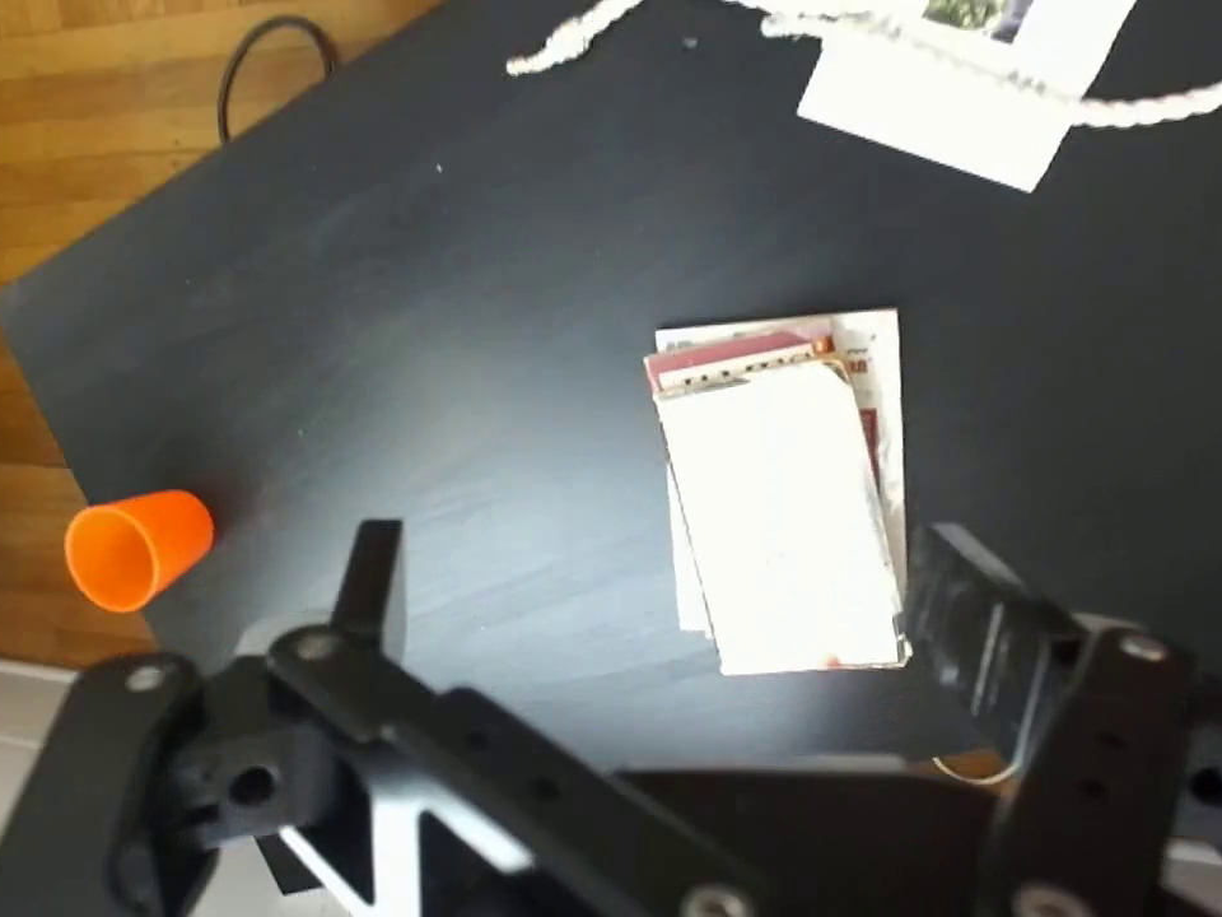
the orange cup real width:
10 centimetres
